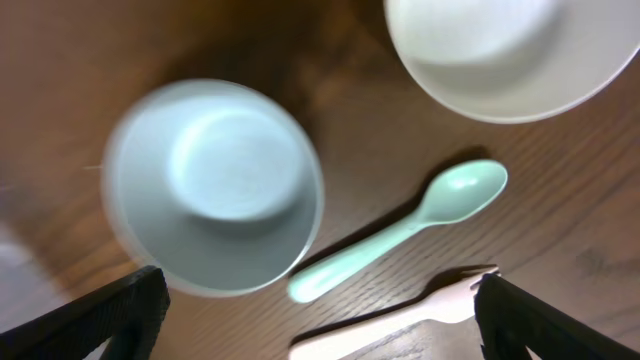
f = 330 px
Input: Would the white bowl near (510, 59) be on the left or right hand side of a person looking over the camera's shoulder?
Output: right
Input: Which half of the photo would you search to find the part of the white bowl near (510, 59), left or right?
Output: right
